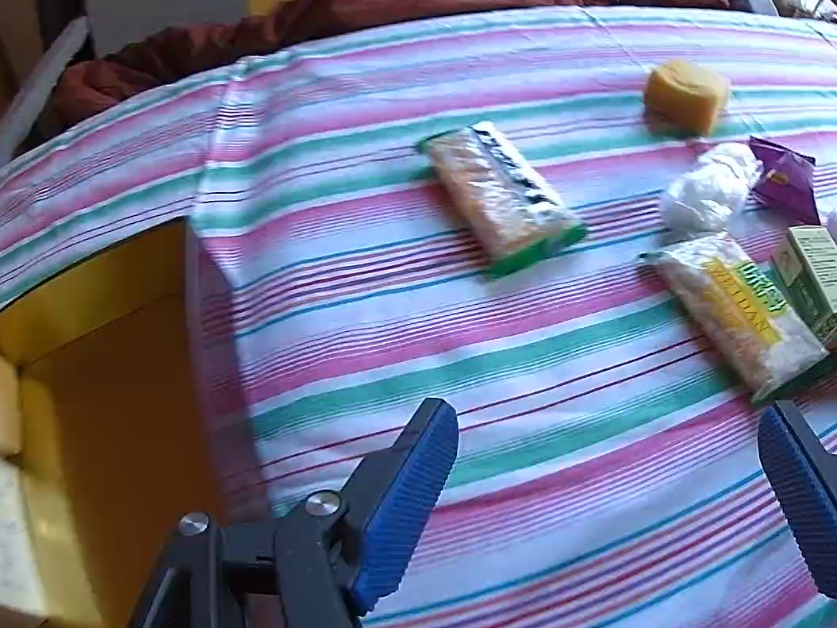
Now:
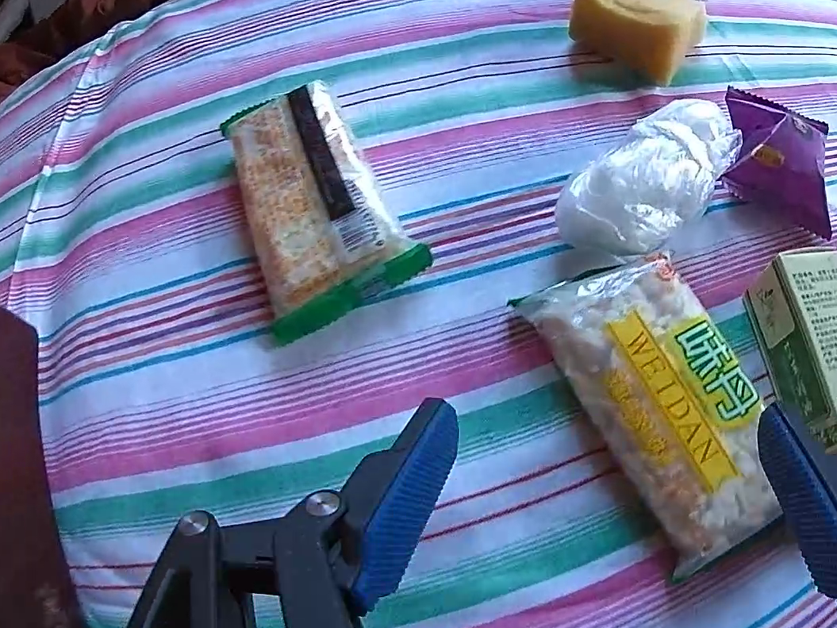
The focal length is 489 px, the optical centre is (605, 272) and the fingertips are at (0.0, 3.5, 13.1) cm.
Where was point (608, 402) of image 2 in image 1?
[705, 303]
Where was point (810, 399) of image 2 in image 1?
[815, 307]
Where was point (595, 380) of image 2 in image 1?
[697, 293]
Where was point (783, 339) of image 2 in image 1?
[795, 277]
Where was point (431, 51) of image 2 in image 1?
[549, 108]
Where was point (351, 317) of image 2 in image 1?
[539, 265]
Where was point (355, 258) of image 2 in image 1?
[550, 226]
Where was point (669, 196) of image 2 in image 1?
[725, 198]
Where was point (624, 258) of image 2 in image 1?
[701, 233]
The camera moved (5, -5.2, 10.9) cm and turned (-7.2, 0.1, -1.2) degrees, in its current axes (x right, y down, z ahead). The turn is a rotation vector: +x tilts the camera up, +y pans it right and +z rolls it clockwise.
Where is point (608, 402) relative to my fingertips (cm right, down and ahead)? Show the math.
Match in image 1: (705, 303)
Lens distortion: small
Without the rotation = (705, 303) rotated by (7.2, -0.1, 1.2) degrees = (704, 244)
Shift in y = 244 - 402 = -158 px
Pixels from centre = 244 - 272 = -28 px
Depth = (focal length * move down - pixels from centre * move ahead) / shift = (489 * (-5.2) - (-28) * 10.9) / (-158) = (-2542.8 - (-305.2)) / (-158) = -2237.6 / (-158) = 14.2 cm
Right of the camera = (x - centre x) * depth / focal length = (608 - 605) * 14.2 / 489 = 0.1 cm
Down from the camera = (y - centre y) * depth / focal length = (402 - 272) * 14.2 / 489 = 3.8 cm
From the fingertips = (right, down, depth) - fingertips = (0.1, 3.8, 14.2) - (0.0, 3.5, 13.1) = (0.1, 0.3, 1.1) cm
Between the fingers? maybe
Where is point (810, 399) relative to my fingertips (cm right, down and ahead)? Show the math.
Match in image 1: (815, 307)
Lens distortion: noticeable, but triangulation still works here
Without the rotation = (815, 307) rotated by (7.2, -0.1, 1.2) degrees = (814, 250)
Shift in y = 250 - 399 = -149 px
Pixels from centre = 250 - 272 = -22 px
Depth = (focal length * move down - pixels from centre * move ahead) / shift = (489 * (-5.2) - (-22) * 10.9) / (-149) = (-2542.8 - (-239.8)) / (-149) = -2303 / (-149) = 15.5 cm
Right of the camera ≈ 7.1 cm
Down from the camera ≈ 4.4 cm
From the fingertips = (right, down, depth) - fingertips = (7.1, 4.4, 15.5) - (0.0, 3.5, 13.1) = (7.1, 0.9, 2.4) cm
Between the fingers? no
